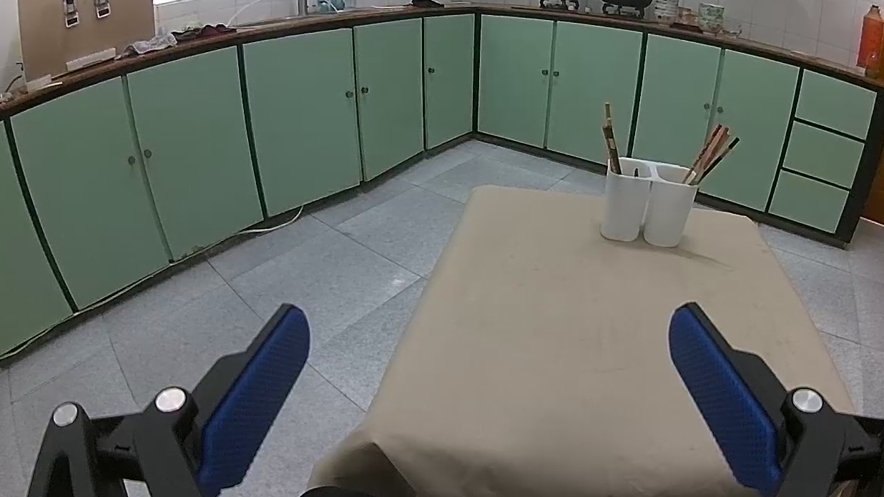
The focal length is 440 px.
Compared with the left side of the image, does the right side show less or more of the white two-compartment utensil holder at <628, 192>?
more
Which side, right or left, should the arm veer to deliberately nudge the white two-compartment utensil holder at <628, 192>?
right
Which side of the photo is the sink tap at <302, 5> on, right or left?
left
